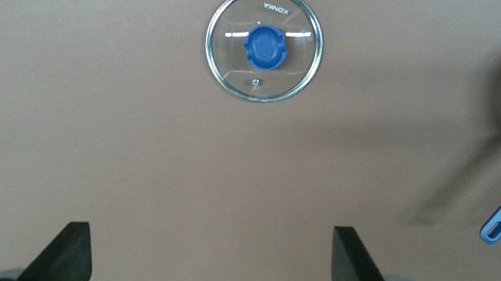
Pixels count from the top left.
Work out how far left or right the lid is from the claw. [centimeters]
4.6 centimetres to the right.
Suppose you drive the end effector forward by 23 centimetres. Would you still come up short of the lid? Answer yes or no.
Yes.
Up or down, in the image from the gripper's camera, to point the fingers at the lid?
Up.
